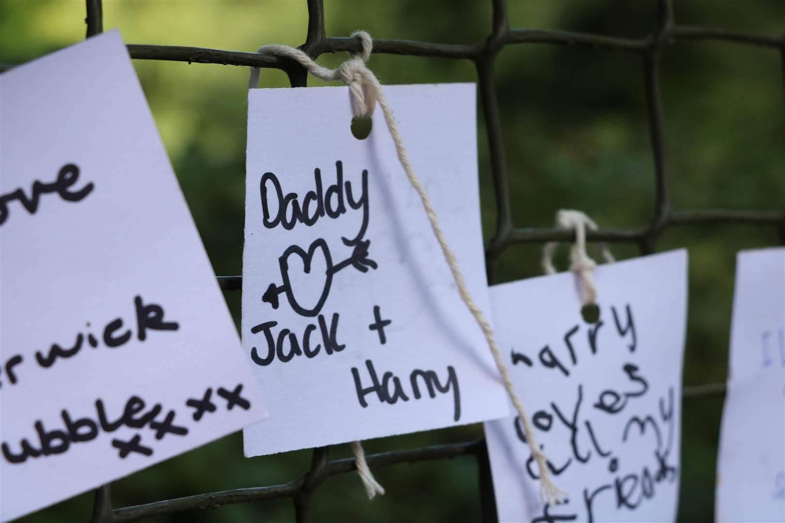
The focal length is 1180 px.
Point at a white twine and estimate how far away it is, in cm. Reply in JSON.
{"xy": [363, 109], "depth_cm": 32.6}
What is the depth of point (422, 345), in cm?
33.9
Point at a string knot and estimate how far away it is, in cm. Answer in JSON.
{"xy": [577, 252], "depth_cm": 37.6}
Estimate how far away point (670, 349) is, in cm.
39.6
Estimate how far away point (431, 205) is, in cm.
33.1
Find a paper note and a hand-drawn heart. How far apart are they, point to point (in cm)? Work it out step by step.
Paper note: pixel (362, 269), depth ≈ 33.1 cm
Hand-drawn heart: pixel (307, 270), depth ≈ 32.4 cm
Gap across the image ≈ 1.5 cm
Depth gap = 33.1 - 32.4 = 0.7 cm
Straight-line distance = √(gap across the image² + depth gap²) = √(1.5² + 0.7²) = 1.7 cm
